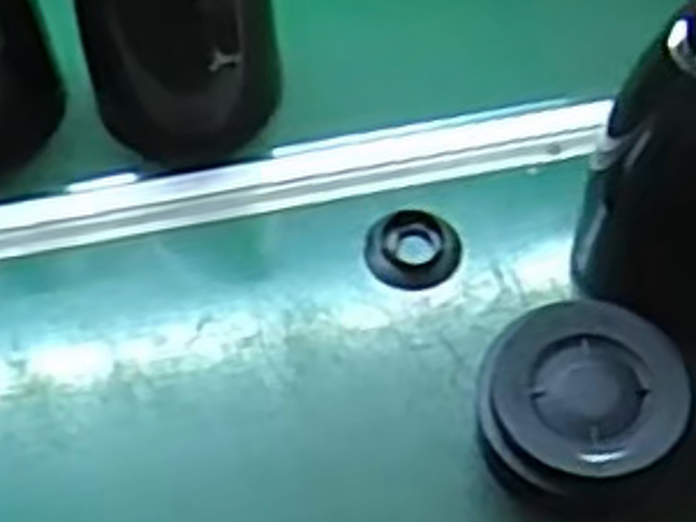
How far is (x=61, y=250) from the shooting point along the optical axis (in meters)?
0.85

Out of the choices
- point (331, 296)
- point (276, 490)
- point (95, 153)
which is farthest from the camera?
point (95, 153)

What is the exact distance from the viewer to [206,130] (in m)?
0.90

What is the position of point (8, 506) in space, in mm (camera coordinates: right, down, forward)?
(-189, 137, 746)

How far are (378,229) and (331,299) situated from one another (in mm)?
56

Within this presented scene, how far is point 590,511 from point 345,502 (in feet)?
0.45

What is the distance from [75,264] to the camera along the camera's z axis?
84.9 centimetres

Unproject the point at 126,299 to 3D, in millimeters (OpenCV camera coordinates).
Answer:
(-140, 24, 839)

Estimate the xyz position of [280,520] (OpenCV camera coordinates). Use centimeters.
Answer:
(-3.7, 14.5, 73.9)

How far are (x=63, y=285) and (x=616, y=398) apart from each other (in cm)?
35.3

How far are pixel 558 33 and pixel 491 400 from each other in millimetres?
334

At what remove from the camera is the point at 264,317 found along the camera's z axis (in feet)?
2.68

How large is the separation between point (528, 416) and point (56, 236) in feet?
1.07

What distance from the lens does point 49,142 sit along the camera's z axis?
36.13 inches

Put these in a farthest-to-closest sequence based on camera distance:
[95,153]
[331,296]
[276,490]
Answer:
[95,153] > [331,296] > [276,490]

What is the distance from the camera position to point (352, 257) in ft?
2.76

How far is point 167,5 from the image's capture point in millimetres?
830

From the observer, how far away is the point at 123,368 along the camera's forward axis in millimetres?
797

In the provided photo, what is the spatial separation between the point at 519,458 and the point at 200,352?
0.679ft

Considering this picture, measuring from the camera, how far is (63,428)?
0.77 metres

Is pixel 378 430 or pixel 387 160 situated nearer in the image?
pixel 378 430
